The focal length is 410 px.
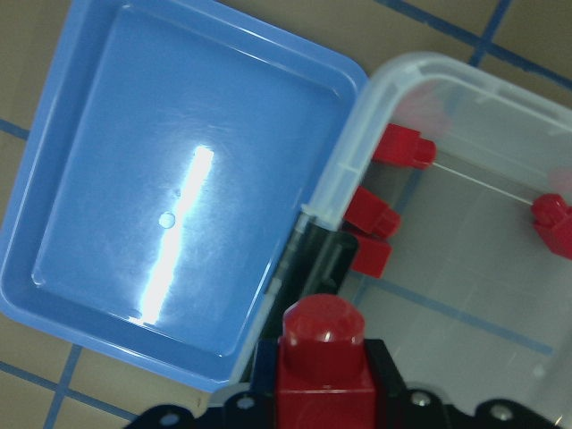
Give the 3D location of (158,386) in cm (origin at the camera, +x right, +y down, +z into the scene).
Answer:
(-13.5, 17.7, 43.1)

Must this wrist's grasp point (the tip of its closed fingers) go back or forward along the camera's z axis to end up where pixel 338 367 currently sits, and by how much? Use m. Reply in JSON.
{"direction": "back", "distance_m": 0.035}

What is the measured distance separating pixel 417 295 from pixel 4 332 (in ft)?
1.383

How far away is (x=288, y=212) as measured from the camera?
0.396 m

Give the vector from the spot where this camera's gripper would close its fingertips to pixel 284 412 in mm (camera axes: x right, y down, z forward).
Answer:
(-13, -4, -47)

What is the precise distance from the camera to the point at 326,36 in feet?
1.208

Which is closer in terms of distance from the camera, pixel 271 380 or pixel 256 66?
pixel 271 380

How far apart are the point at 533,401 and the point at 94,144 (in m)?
0.506

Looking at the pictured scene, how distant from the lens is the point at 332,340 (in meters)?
0.125

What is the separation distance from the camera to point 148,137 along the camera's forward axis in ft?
1.266

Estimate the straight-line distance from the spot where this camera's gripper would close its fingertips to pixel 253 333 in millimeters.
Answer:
87

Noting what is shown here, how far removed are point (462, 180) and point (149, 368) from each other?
34.7 centimetres

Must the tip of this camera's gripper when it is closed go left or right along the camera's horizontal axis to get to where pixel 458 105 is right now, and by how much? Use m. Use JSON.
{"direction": "right", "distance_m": 0.091}

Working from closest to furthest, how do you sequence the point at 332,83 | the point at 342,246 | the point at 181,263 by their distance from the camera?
1. the point at 342,246
2. the point at 332,83
3. the point at 181,263

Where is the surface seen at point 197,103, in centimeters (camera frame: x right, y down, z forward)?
(-8.4, -10.4, 38.0)

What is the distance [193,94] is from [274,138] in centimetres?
8.4

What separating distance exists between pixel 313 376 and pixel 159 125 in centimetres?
31.7

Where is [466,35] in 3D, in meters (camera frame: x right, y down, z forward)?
(0.158, -0.161, 0.367)

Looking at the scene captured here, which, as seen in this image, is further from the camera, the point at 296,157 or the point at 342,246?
the point at 296,157

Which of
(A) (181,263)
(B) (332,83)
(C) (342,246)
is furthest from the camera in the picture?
(A) (181,263)

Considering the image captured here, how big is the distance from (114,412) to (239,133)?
32.1 cm

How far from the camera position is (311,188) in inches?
15.35

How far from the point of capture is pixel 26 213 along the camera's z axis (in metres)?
0.377

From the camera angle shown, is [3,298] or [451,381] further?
[451,381]

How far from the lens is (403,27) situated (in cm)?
36.6

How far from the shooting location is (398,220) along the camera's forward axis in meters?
0.367

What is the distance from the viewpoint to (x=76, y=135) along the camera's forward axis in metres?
0.386
